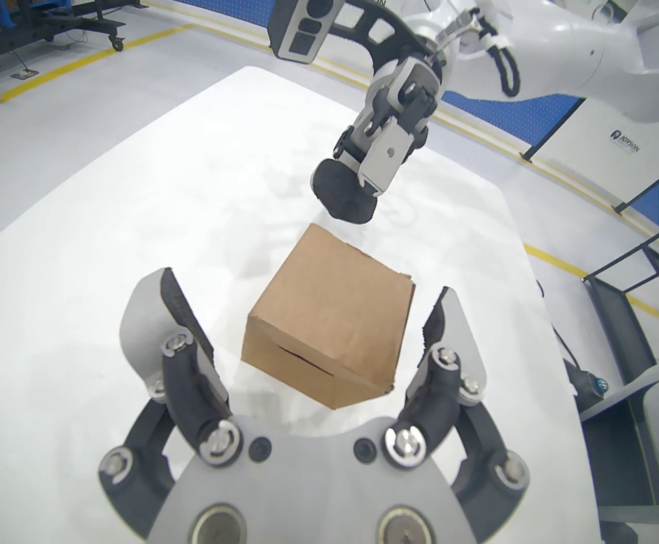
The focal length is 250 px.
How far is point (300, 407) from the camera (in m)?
0.176
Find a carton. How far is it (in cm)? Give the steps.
Location: (329, 320)
Endpoints: (267, 285), (398, 358)
Span in pixels = √((398 - 267)² + (358 - 285)²) = 150 px
Physical span ≈ 8.0 cm
Distance from the camera = focal length × physical span / span in pixels = 250 × 8.0 / 150 = 13.3 cm
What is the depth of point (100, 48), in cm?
157.9
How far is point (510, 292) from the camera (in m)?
0.337
